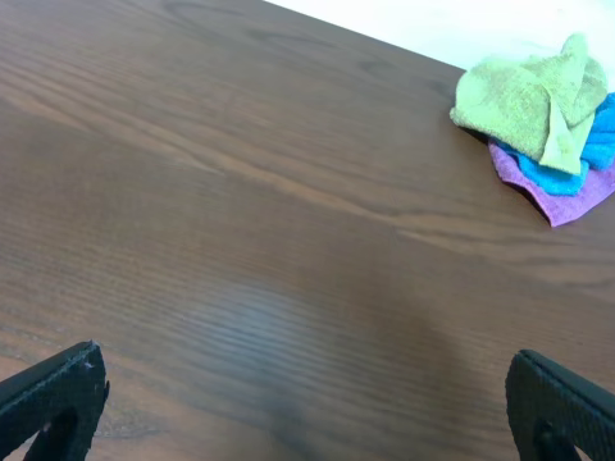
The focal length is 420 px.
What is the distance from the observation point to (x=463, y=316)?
0.29 meters

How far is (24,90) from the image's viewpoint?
32.4cm

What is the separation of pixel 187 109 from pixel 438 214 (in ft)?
0.77

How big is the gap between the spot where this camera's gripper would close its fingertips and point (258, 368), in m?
0.14

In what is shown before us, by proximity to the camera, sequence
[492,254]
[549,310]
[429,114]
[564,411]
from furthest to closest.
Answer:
[429,114]
[492,254]
[549,310]
[564,411]

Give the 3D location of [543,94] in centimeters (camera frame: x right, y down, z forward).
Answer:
(22.2, -12.8, 38.9)

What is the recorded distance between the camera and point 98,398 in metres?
0.09

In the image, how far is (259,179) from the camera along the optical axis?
0.32 meters

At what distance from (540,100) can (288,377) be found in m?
0.35

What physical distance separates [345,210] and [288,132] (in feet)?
0.32

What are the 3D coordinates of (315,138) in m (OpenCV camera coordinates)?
(0.008, -0.083, 0.378)

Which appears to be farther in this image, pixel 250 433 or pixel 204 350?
pixel 204 350

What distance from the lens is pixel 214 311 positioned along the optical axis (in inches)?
9.60

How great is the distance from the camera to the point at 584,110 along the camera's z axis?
395mm

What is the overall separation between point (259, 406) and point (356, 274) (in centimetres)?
11.2

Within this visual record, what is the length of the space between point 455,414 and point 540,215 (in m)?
0.23

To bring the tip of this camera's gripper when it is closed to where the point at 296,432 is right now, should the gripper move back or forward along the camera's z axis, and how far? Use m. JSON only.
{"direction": "forward", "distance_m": 0.117}

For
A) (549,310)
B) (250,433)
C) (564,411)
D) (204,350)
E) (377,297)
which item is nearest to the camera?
(564,411)

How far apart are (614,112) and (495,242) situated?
21.9cm

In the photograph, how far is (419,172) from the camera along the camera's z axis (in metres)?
0.38

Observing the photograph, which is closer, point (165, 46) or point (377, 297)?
point (377, 297)

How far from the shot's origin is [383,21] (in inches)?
21.98

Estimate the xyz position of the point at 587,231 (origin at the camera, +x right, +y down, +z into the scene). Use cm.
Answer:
(26.3, 0.1, 39.1)

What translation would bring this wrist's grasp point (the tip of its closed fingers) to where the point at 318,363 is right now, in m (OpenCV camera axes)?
(0.008, 0.042, 0.144)

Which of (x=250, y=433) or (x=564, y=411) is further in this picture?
(x=250, y=433)

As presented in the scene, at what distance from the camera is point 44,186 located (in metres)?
0.27

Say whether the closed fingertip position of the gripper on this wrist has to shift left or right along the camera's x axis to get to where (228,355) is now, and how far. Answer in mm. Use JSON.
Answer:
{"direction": "left", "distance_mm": 42}
